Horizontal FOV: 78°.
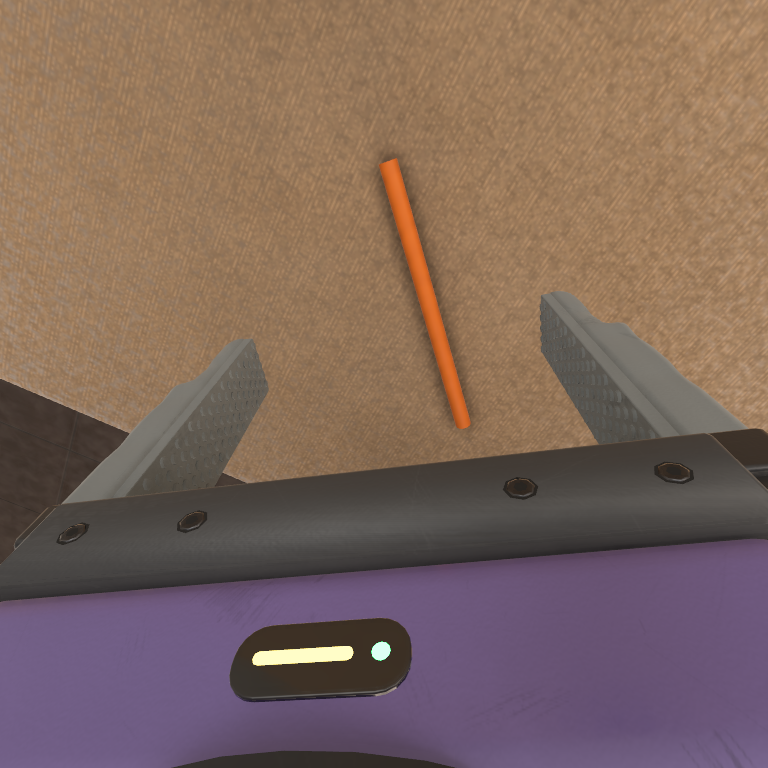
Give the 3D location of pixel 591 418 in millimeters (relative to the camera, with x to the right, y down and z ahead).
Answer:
(57, 10, 129)

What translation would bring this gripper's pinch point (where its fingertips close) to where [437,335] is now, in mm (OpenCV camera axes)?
(24, -11, 67)

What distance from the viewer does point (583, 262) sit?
9.40 inches

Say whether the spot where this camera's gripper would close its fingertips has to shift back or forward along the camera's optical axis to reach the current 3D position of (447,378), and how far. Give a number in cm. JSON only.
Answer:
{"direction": "forward", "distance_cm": 7.9}

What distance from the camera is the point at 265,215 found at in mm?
238

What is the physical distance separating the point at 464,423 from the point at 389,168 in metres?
0.14

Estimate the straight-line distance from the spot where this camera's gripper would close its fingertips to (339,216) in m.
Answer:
0.09

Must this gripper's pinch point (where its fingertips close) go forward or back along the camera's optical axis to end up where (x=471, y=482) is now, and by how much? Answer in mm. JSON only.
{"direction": "back", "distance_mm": 115}

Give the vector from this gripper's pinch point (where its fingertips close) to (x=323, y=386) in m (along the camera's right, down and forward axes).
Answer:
(-0.041, 0.017, 0.096)

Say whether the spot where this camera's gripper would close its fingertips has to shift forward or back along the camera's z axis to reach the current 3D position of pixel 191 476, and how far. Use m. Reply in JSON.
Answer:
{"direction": "back", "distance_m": 0.055}

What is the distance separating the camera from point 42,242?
0.25 meters

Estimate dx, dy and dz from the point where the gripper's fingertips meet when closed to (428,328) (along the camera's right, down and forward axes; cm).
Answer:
(1.9, -1.5, 6.8)

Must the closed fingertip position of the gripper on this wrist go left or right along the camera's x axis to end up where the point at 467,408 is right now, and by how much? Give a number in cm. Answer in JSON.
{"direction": "right", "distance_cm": 4.5}

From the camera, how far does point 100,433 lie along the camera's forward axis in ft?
4.29

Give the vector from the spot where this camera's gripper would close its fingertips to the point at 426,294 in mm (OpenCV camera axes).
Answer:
(17, -31, 57)

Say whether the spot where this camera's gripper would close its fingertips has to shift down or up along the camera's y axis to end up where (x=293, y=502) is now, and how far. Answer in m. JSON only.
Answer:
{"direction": "down", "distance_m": 0.034}

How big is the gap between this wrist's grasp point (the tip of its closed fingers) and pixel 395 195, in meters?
0.08

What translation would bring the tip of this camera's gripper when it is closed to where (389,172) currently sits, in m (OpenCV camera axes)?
(-0.002, -0.082, 0.032)
